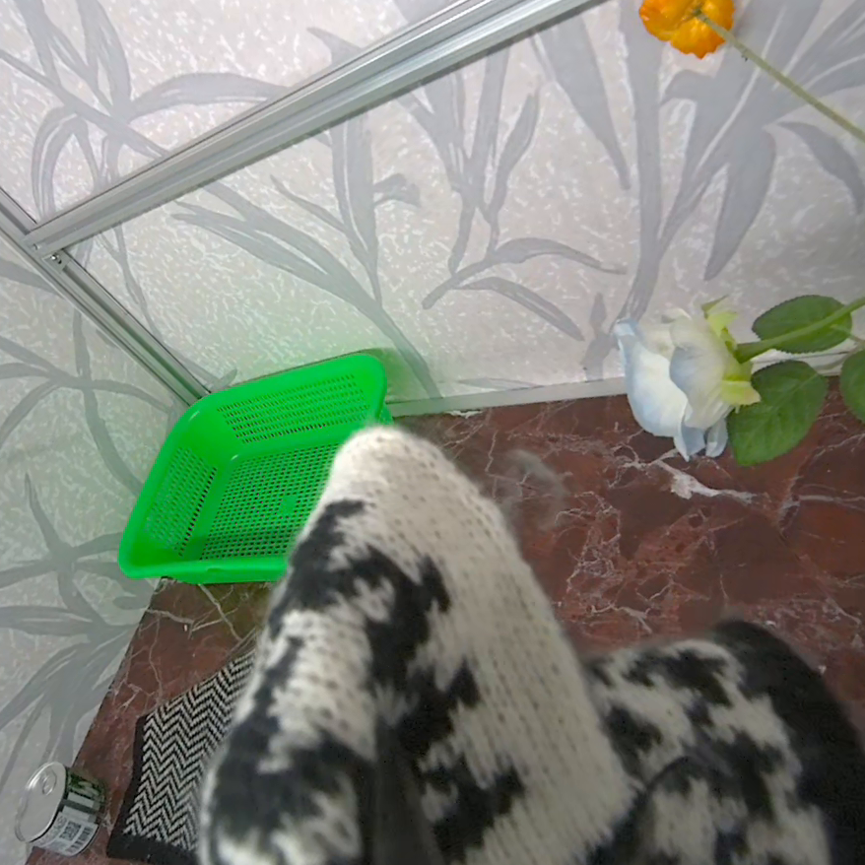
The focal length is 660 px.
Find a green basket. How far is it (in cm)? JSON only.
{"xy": [237, 482], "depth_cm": 95.4}
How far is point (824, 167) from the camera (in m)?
0.491
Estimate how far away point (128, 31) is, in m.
0.604
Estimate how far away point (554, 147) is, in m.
0.551
